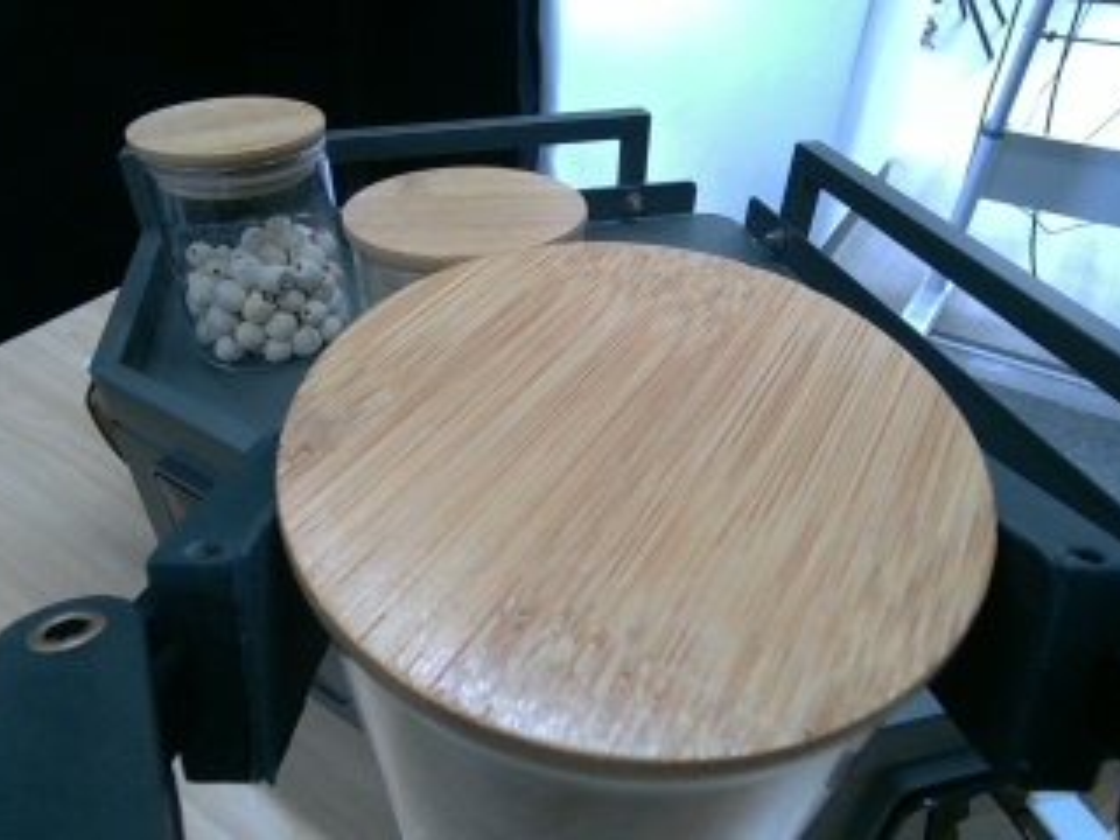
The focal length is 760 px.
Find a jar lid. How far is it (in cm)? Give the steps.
Location: (222, 131)
Edge pixels: (127, 140), (323, 124)
Size in pixels = sqrt((323 - 127)**2 + (140 - 124)**2) = 197 px
Physical size ~ 6.4 cm
Depth = focal length * physical size / size in pixels = 760 * 6.4 / 197 = 24.7 cm
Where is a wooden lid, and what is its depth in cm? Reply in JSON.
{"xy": [439, 218], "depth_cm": 20.2}
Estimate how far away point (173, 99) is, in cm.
129.8
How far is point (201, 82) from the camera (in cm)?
132.8
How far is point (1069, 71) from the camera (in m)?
1.668
